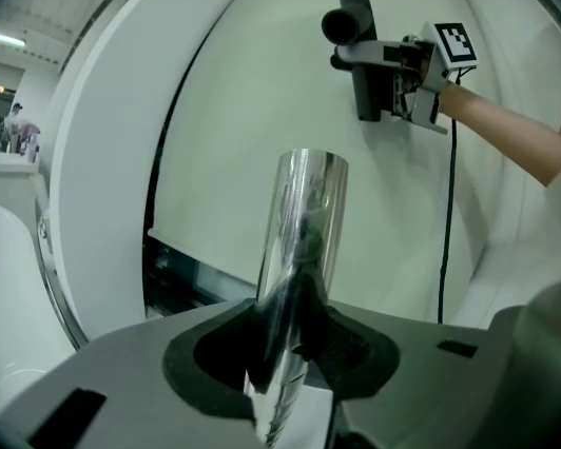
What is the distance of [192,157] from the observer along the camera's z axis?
0.260 metres

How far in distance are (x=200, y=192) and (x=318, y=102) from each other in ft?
0.796

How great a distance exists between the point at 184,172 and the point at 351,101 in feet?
1.021

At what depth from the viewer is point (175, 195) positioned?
27.6 cm

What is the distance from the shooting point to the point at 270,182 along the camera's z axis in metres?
0.225

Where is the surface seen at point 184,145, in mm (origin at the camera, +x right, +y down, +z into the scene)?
(-189, -154, 263)

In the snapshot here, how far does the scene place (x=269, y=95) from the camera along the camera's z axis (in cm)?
21.7

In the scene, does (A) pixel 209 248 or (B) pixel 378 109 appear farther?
(A) pixel 209 248

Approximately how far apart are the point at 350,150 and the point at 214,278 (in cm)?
59.7

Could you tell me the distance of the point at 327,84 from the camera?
0.639ft

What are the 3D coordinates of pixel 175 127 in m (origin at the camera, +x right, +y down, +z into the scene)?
(-0.221, -0.206, 0.267)

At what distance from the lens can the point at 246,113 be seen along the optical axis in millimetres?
229

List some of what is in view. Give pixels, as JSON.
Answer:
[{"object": "shiny chrome vacuum wand tube", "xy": [303, 238]}]

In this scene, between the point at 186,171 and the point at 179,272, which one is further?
the point at 179,272

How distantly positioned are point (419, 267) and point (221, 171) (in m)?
0.339

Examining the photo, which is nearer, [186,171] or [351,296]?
[351,296]

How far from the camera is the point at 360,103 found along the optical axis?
186mm

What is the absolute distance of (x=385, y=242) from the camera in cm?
19.7
